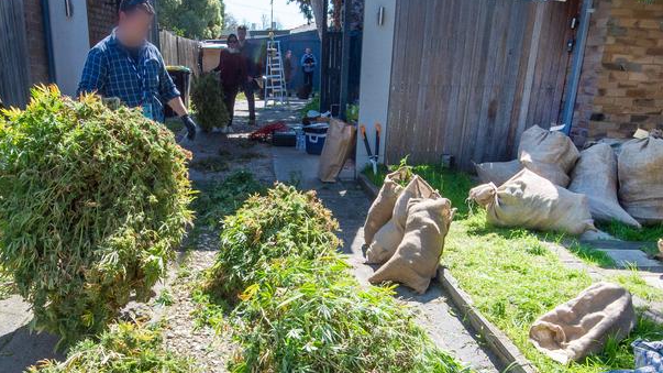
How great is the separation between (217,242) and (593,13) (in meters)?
5.54

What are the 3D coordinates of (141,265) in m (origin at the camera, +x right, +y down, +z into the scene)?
(-1.02, 0.43, 2.48)

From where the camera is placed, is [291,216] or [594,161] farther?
[594,161]

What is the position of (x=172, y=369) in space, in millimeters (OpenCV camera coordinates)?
(-766, 877, 2216)

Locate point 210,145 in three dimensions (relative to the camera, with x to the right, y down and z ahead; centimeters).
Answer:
(-234, -79, 893)

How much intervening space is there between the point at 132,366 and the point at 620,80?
6.44m

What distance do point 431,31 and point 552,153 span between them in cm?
238

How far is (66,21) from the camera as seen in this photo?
610 centimetres

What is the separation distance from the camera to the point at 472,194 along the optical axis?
4815 mm

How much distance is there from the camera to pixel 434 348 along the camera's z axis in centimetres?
218

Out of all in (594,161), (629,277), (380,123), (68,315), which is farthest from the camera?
(380,123)

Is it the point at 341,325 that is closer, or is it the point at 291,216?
the point at 341,325

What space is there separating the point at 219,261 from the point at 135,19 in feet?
6.29

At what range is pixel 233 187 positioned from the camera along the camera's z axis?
580cm

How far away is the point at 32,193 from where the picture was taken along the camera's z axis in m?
2.38

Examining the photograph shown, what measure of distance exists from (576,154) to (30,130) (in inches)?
208

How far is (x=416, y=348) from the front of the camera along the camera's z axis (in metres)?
2.05

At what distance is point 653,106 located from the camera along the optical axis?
607cm

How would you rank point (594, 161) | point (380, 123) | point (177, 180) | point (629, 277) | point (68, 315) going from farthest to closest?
point (380, 123), point (594, 161), point (629, 277), point (177, 180), point (68, 315)

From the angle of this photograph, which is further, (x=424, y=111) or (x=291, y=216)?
(x=424, y=111)

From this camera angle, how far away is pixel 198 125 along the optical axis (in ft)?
33.4

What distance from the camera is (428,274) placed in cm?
362

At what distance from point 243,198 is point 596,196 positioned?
3910 millimetres
